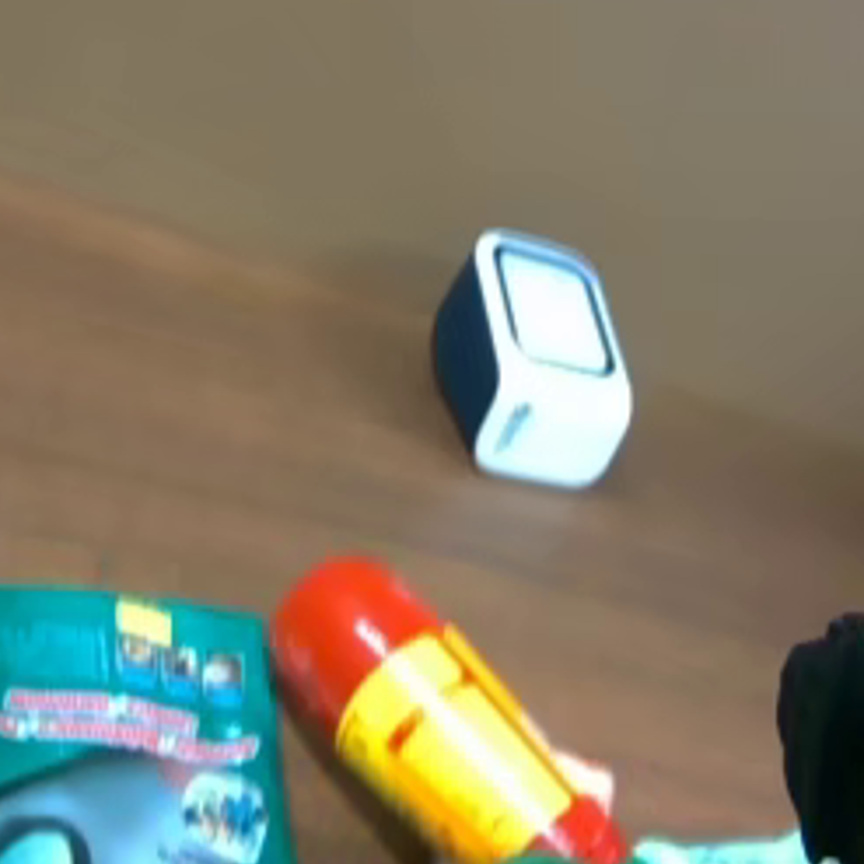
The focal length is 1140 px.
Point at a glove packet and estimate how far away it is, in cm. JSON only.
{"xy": [85, 771], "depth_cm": 35.2}
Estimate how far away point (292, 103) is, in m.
0.665
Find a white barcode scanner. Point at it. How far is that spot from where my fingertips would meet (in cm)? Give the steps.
Where the fingertips would meet: pixel (265, 675), depth ≈ 9.5 cm
White barcode scanner: pixel (529, 369), depth ≈ 60.5 cm
Ahead = object depth - fingertip depth = 60.5 - 9.5 = 51.0 cm
Right of the fingertips ≈ 13.6 cm
Down from the fingertips ≈ 1.7 cm
Total distance = sqrt(ahead^2 + right^2 + down^2) = sqrt(51.0^2 + 13.6^2 + 1.7^2) = 52.8 cm
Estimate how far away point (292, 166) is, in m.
0.687
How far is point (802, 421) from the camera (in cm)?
82.5
